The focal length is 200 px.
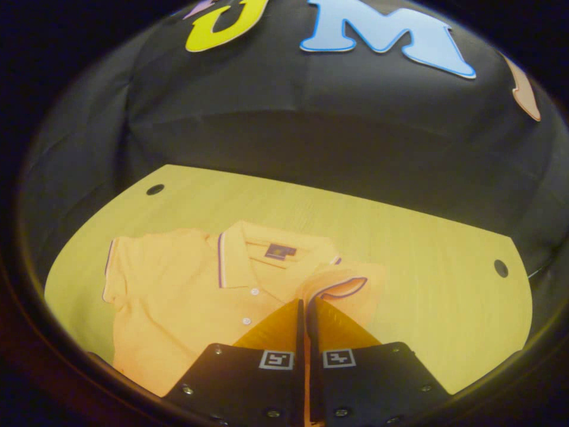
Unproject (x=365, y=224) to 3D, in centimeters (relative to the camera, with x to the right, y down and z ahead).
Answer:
(15.6, 2.4, 34.2)

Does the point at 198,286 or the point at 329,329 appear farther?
the point at 198,286

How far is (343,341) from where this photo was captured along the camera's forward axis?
0.074 metres

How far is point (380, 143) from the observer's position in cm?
34.1

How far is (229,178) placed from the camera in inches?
20.21

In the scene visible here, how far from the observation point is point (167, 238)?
31.9 cm

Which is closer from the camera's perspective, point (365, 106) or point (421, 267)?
point (421, 267)

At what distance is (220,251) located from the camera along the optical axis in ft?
0.897

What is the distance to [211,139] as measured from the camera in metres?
0.493

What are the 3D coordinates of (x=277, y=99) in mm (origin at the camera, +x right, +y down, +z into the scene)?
(-26, -302, 372)

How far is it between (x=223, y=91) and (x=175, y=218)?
0.396 m

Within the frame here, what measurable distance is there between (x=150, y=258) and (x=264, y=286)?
0.769ft

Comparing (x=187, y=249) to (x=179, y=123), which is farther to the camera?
(x=179, y=123)

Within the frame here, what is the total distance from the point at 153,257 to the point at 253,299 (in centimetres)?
22.3

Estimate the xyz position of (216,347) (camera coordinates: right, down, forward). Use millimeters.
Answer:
(-35, 71, 64)

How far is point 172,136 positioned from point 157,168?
20.8cm

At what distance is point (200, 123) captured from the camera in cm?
47.5

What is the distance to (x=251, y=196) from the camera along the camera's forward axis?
438 millimetres

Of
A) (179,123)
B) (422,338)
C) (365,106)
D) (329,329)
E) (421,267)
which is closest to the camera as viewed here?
(329,329)

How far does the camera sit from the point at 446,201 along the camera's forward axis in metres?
0.335

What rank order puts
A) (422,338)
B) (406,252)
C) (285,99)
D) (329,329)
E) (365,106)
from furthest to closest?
(285,99) → (365,106) → (406,252) → (422,338) → (329,329)

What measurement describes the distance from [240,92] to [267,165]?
24.2 centimetres

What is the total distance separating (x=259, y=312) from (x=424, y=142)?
453 mm
